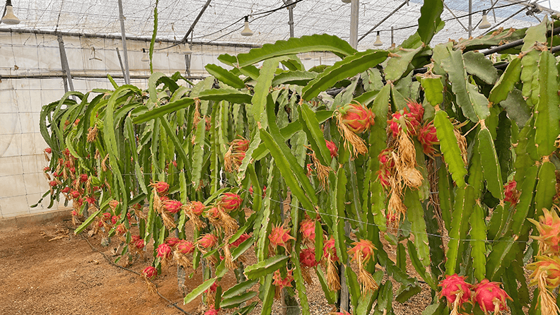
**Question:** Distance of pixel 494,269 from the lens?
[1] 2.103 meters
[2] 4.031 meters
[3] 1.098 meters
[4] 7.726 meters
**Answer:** 3

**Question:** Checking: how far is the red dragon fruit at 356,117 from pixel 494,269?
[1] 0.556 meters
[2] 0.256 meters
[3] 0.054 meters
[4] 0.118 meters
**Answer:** 1

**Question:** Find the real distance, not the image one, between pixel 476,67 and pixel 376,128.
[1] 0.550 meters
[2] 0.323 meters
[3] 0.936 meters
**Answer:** 2

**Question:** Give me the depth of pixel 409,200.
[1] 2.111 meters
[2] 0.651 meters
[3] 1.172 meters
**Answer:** 3

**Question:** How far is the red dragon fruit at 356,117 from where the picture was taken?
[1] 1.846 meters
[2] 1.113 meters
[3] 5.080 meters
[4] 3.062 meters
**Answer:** 2

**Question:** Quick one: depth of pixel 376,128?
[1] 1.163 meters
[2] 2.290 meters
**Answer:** 1

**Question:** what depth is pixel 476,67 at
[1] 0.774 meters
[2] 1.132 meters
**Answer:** 2

